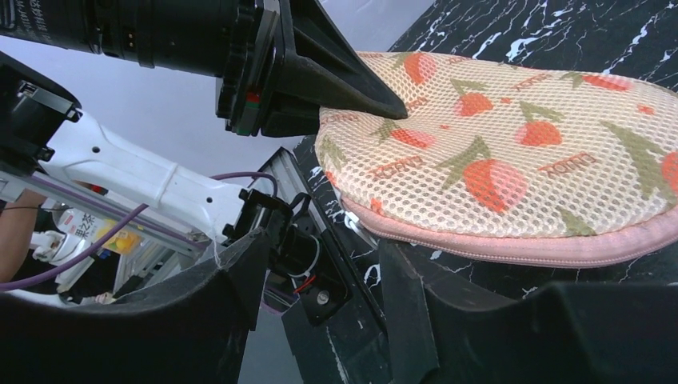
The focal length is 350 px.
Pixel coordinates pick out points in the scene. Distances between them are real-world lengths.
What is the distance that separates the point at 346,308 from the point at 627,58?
41.4cm

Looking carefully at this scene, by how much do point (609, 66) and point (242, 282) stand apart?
0.444 m

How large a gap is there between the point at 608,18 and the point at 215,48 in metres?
0.457

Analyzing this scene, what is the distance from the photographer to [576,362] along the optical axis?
0.031 meters

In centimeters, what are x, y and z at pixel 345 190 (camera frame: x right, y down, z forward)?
(0.2, -0.2, 13.7)

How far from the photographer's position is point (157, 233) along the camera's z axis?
27.35 inches

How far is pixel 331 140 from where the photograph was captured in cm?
15.6

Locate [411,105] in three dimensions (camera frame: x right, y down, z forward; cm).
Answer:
(4.2, -5.3, 20.2)

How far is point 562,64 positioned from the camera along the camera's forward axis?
1.328 feet

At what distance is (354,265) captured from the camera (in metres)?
0.455

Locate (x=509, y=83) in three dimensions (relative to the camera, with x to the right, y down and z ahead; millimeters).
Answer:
(92, -61, 187)

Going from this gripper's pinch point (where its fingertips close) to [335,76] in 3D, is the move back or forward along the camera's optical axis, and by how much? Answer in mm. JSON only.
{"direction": "forward", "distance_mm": 21}

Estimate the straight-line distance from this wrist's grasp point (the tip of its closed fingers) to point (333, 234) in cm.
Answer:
36.1

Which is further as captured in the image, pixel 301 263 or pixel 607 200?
pixel 301 263

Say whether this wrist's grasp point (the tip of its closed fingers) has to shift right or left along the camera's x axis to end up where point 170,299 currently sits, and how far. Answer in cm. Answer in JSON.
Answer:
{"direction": "left", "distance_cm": 2.7}

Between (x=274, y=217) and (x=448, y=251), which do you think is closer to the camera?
(x=448, y=251)

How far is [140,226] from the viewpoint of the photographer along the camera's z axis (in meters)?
0.673

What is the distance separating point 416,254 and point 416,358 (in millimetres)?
38

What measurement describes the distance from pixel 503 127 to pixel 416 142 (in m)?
0.042

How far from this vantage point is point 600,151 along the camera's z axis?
0.426 ft

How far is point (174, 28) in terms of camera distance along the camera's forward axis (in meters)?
0.156

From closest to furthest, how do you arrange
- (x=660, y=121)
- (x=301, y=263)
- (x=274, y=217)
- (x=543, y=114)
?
1. (x=660, y=121)
2. (x=543, y=114)
3. (x=274, y=217)
4. (x=301, y=263)

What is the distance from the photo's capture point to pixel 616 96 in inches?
5.95

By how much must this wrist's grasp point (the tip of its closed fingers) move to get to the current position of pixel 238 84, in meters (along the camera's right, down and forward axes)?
(-0.041, -0.071, 0.018)

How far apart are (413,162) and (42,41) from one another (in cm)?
17.3

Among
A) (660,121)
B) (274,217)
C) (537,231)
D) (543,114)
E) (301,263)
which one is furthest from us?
(301,263)

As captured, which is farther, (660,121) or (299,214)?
(299,214)
